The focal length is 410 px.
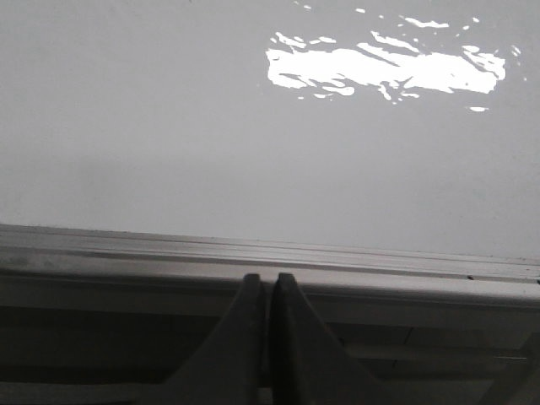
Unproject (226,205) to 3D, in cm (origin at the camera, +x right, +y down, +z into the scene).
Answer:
(-2.7, 1.2, 25.6)

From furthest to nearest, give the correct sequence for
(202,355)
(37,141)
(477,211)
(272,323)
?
(477,211) → (37,141) → (272,323) → (202,355)

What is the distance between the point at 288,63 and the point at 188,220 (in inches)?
4.70

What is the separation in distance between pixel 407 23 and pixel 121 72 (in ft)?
0.62

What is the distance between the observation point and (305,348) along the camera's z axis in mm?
76

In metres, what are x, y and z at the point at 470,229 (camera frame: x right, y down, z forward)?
(0.131, 0.029, 0.275)

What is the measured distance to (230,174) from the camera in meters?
0.26

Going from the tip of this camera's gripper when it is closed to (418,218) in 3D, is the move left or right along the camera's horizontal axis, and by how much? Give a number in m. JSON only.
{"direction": "right", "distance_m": 0.096}

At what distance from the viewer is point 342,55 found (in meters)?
0.28

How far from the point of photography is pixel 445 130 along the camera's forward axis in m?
0.28

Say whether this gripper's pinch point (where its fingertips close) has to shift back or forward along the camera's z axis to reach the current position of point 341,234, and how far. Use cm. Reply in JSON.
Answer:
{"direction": "forward", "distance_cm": 14.6}

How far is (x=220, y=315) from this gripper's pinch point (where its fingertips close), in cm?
11.5

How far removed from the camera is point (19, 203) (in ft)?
0.80

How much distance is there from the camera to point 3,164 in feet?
0.81

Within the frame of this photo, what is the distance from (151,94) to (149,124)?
0.02 m

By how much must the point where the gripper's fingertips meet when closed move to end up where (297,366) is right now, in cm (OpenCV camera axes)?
(0.5, -0.2, -4.5)

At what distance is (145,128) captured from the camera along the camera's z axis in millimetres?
256

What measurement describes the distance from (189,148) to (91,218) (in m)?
0.07

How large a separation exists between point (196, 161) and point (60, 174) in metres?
0.08

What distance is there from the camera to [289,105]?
0.877 ft

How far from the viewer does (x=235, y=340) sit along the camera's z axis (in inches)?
3.08

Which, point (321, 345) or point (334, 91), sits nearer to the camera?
point (321, 345)

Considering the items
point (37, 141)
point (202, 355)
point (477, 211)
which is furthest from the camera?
point (477, 211)

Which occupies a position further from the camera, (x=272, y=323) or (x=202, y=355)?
(x=272, y=323)

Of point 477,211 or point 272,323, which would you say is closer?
point 272,323

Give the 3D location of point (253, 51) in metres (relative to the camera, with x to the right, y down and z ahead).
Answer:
(-0.011, -0.086, 0.269)

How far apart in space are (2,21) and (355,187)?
0.24m
